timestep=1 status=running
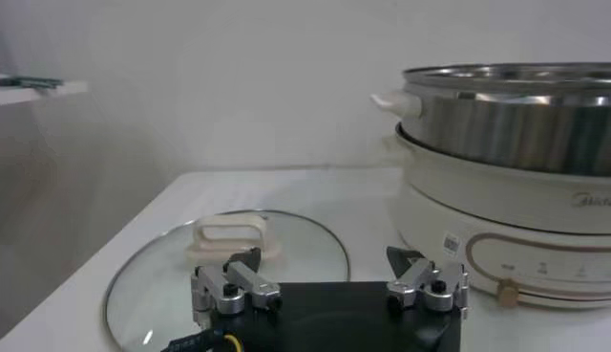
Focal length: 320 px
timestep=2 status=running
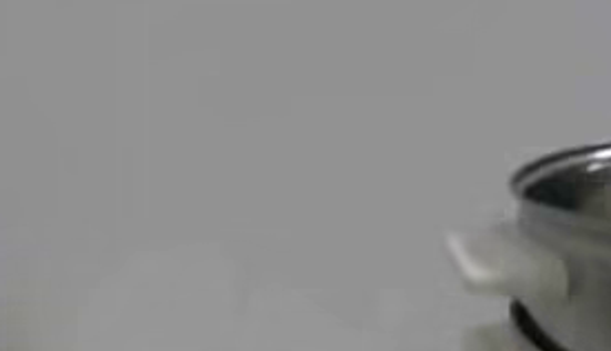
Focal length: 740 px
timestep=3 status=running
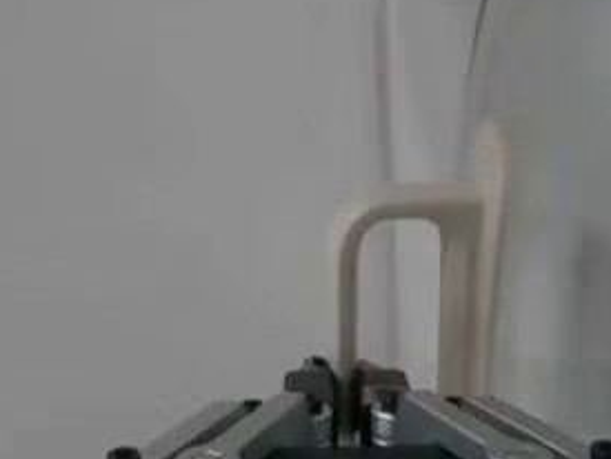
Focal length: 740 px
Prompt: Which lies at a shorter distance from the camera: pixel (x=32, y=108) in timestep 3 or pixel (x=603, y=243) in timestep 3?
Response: pixel (x=603, y=243) in timestep 3

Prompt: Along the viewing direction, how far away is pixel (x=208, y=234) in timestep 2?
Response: 665 mm

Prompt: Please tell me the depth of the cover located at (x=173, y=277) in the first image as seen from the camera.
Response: 376 mm

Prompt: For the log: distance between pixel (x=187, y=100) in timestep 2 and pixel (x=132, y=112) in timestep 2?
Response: 51 mm

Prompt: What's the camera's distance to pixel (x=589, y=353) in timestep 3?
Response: 246 mm

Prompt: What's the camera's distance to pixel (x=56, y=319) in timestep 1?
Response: 324 mm

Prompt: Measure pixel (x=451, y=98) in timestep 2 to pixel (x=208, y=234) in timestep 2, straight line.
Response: 248 mm

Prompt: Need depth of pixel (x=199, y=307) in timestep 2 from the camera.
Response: 675 mm

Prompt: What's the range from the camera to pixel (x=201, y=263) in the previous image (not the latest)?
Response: 669 mm

